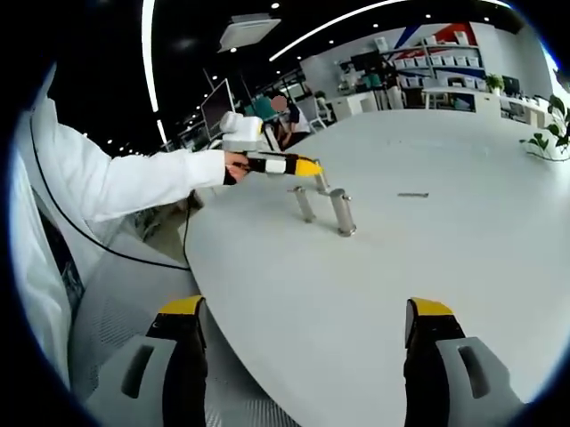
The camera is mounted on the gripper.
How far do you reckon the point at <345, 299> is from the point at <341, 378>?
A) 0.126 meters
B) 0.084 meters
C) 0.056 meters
B
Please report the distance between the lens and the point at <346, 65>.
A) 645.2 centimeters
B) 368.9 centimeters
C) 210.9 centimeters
B
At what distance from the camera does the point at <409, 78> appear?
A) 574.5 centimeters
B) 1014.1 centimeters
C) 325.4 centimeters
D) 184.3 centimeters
C
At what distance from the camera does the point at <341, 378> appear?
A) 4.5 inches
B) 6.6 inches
A
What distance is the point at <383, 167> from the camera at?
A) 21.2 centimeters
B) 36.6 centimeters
B
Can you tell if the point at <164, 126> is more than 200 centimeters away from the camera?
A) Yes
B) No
A
